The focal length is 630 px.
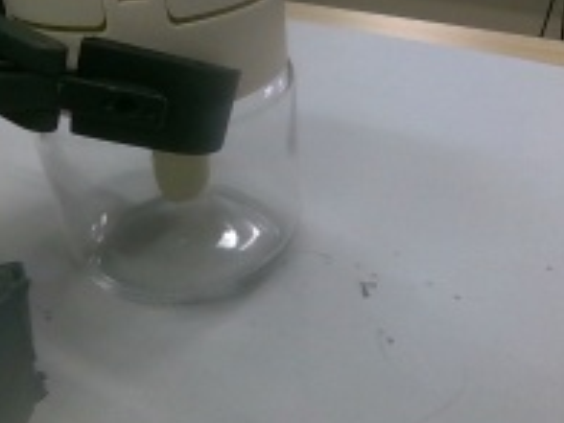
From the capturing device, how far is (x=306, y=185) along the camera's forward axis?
0.873 feet

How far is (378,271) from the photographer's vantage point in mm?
217

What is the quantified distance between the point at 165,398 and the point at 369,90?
0.724 ft

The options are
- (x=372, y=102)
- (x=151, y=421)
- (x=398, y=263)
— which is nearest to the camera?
(x=151, y=421)

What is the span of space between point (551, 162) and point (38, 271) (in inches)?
8.39

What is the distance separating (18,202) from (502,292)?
197 mm

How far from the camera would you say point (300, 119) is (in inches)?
12.52

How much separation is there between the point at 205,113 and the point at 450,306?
0.332ft

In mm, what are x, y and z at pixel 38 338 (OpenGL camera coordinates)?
(-79, -41, -197)

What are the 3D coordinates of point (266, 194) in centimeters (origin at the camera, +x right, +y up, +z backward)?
(-0.5, 0.5, -20.5)

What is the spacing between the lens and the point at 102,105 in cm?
14.8

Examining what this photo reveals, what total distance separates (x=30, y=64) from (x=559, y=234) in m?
0.186

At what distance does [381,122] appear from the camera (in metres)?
0.310

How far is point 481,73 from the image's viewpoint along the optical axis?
0.354 meters

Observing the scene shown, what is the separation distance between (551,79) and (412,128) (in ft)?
0.307

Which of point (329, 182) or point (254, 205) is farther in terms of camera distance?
point (329, 182)

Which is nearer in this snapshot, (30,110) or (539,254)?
(30,110)

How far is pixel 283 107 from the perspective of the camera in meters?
0.197

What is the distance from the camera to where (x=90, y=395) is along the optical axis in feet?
0.578

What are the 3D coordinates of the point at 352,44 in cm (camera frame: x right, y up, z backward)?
(4.4, 10.4, -40.2)

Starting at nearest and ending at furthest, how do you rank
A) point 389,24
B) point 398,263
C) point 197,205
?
point 197,205 < point 398,263 < point 389,24

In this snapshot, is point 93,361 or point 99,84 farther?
point 93,361

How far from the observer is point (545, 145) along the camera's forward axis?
28.4 cm
